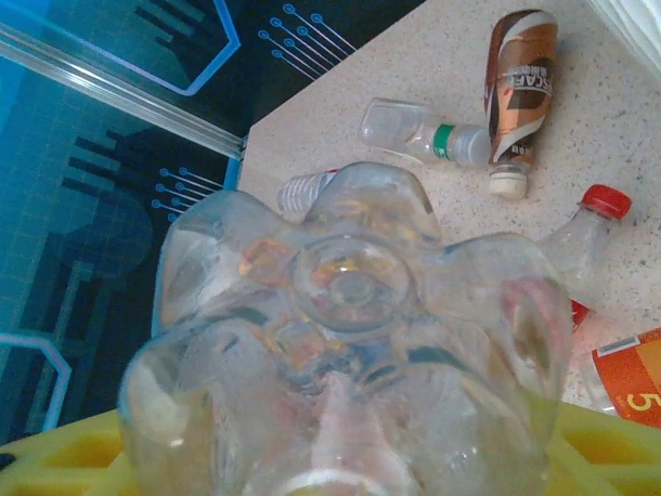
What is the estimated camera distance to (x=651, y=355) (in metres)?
0.23

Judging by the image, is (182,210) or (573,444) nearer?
(573,444)

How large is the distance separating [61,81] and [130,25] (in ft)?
0.70

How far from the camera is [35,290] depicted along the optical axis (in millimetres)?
741

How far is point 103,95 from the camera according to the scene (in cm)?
85.0

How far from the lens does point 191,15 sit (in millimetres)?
676

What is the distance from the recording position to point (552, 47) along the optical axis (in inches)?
14.60

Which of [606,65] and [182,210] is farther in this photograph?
[182,210]

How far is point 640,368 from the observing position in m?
0.23

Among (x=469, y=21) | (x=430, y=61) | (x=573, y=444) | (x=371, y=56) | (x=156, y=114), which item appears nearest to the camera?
(x=573, y=444)

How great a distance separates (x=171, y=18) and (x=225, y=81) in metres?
0.15

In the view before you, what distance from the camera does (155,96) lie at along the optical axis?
89.3cm

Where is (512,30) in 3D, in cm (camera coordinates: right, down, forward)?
(16.2, -19.4, 37.4)

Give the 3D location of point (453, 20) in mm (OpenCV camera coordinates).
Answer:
(156, -289, 532)

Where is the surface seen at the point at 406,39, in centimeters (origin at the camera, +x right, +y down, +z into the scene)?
(10.8, -29.6, 59.8)

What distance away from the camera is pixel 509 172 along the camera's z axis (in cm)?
37.4

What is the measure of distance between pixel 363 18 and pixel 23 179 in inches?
25.41

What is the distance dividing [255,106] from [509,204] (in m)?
0.64

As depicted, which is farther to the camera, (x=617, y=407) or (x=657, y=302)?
(x=657, y=302)

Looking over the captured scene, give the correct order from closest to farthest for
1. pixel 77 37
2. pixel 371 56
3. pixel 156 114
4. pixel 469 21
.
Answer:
pixel 469 21 → pixel 371 56 → pixel 77 37 → pixel 156 114

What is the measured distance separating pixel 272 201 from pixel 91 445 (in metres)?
0.71

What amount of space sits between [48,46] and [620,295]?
0.96 metres

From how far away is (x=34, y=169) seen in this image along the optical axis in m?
0.77
